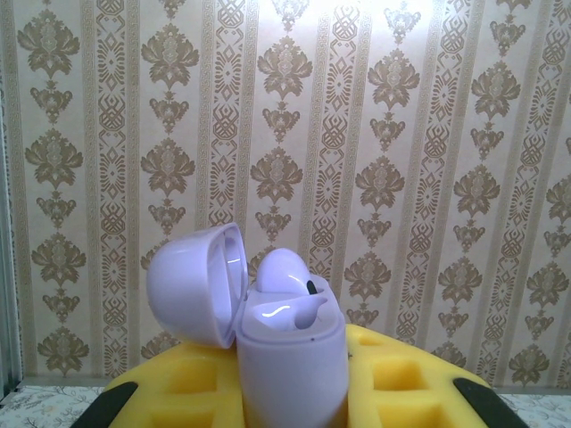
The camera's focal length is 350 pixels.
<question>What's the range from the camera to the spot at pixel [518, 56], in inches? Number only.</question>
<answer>17.9</answer>
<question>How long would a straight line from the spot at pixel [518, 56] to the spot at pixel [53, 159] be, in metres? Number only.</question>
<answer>0.619</answer>
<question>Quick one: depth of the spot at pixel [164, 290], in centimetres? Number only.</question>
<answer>6.1</answer>
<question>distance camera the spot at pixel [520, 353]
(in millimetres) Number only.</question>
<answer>546</answer>
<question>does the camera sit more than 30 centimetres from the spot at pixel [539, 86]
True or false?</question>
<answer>True.</answer>
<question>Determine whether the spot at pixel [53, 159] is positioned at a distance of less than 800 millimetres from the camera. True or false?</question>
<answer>True.</answer>
